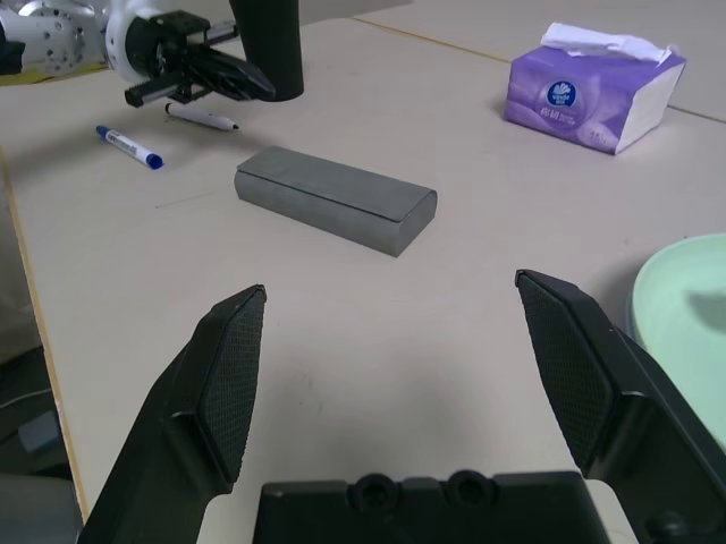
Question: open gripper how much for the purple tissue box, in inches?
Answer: 3.1

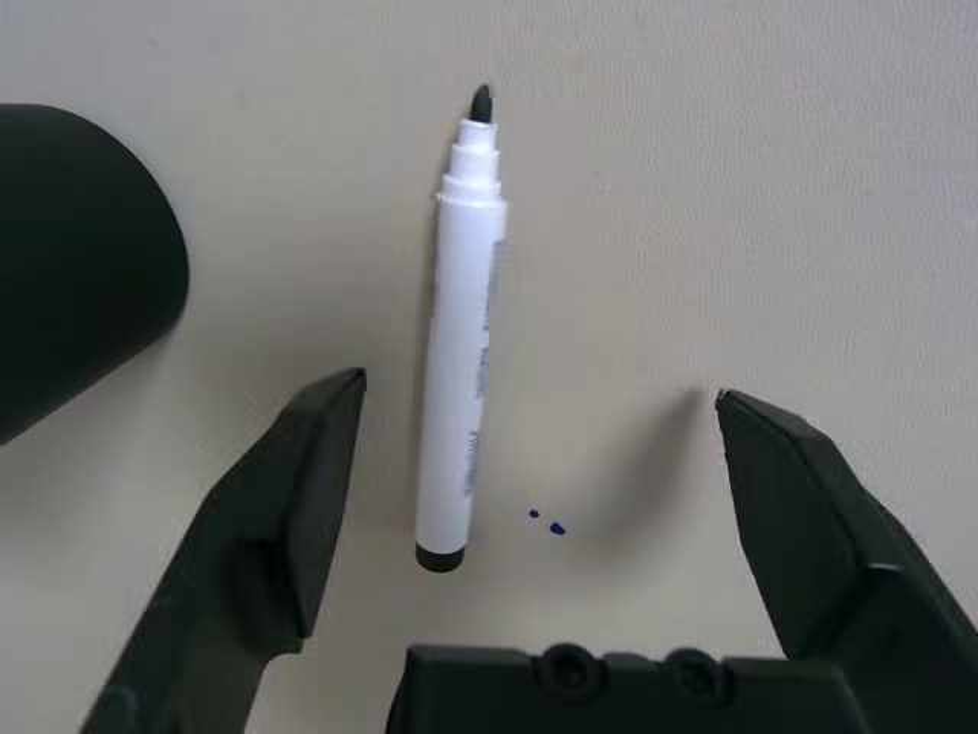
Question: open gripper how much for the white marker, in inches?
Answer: 0.5

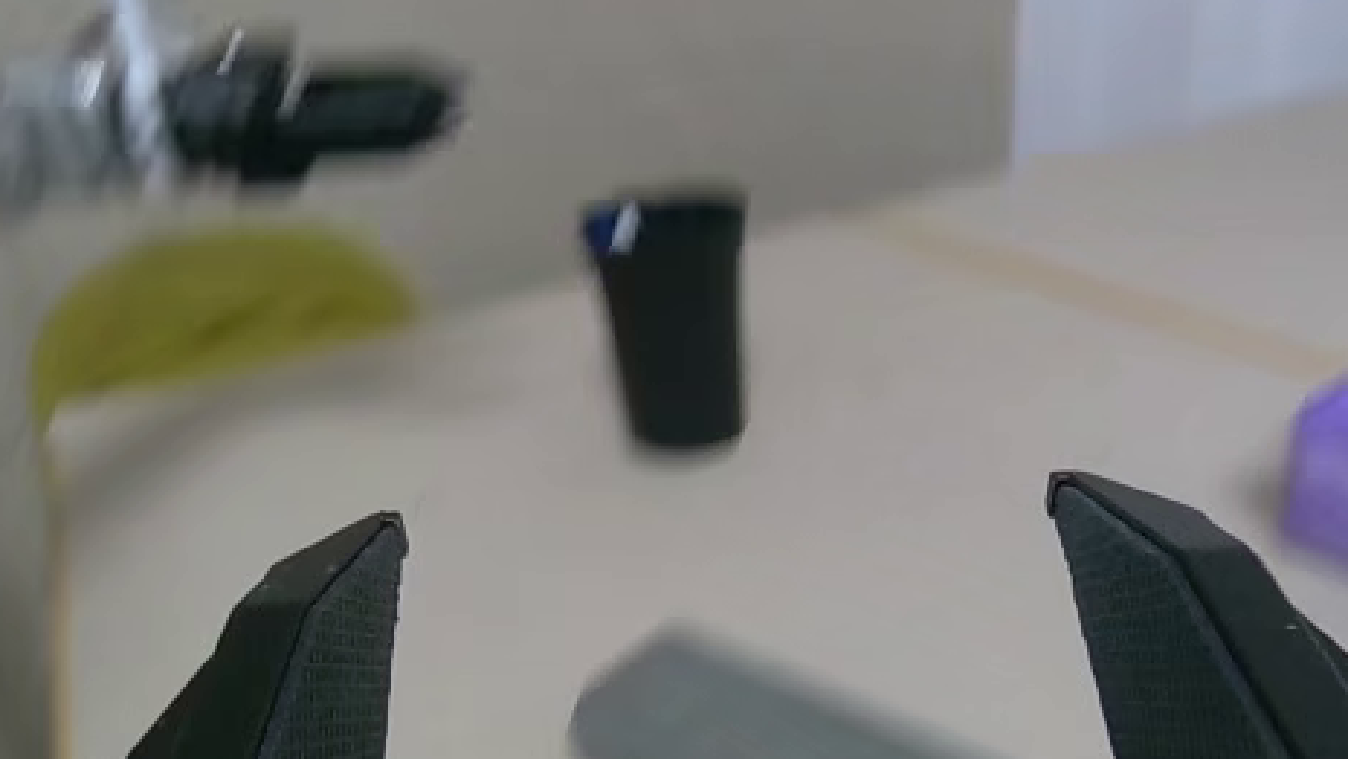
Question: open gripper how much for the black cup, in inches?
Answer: 2.4

